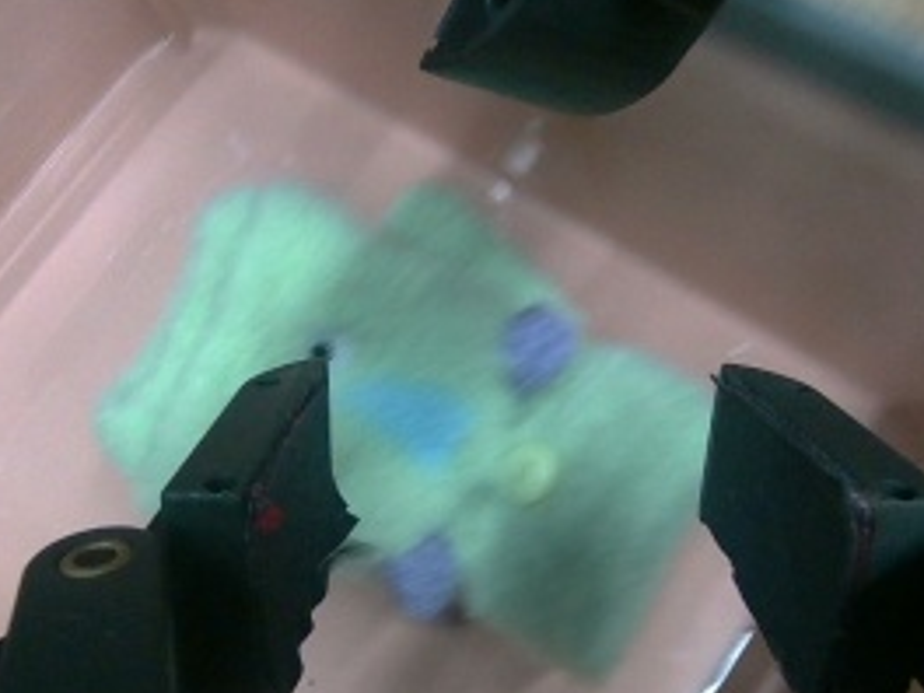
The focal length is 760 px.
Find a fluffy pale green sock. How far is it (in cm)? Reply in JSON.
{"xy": [519, 435], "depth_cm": 14.0}
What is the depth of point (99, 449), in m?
0.20
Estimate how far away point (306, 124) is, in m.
0.21
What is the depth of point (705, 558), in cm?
16.6
